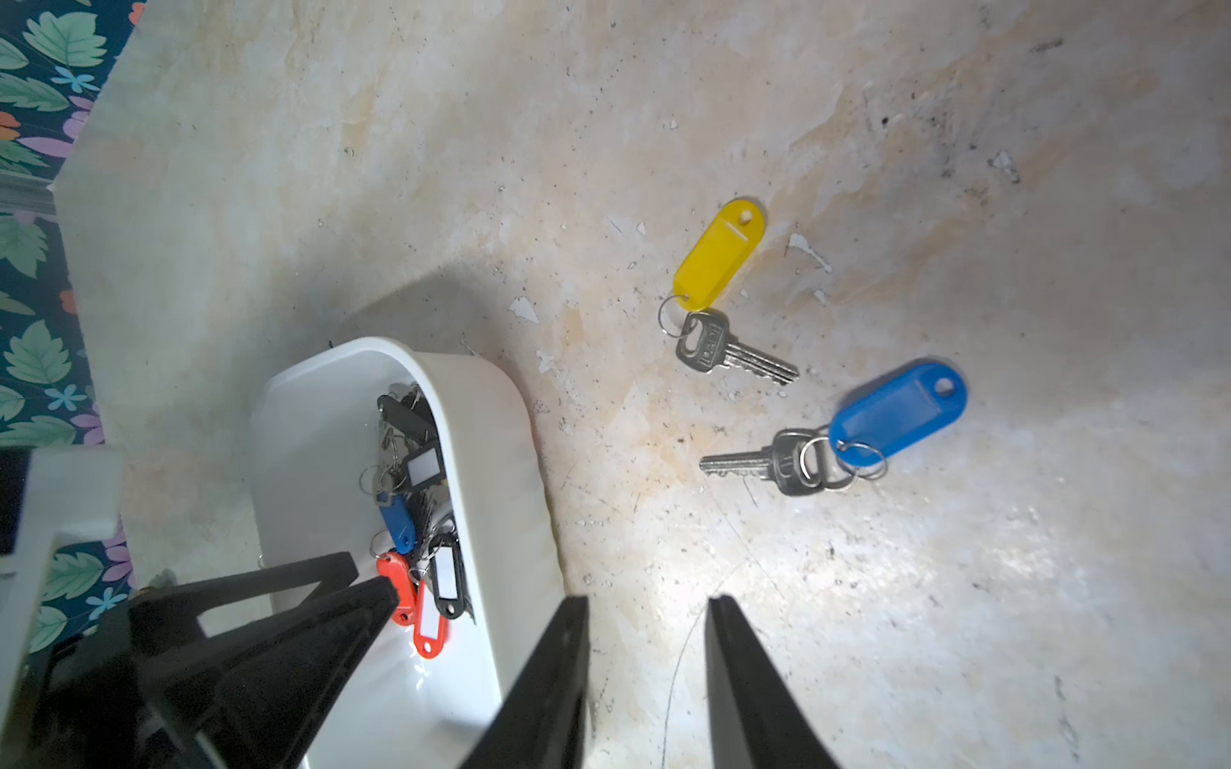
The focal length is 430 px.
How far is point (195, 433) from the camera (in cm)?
40.8
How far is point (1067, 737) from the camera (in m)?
0.145
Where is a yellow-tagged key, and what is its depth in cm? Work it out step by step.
Location: (728, 241)
Edge pixels: (699, 241), (737, 269)
Apparent size = sqrt((737 - 699)**2 + (269 - 241)**2) = 47 px
True size ~ 2.0 cm
Depth = focal length * true size / apparent size = 430 * 2.0 / 47 = 18.3 cm
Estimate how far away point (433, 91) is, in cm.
24.7
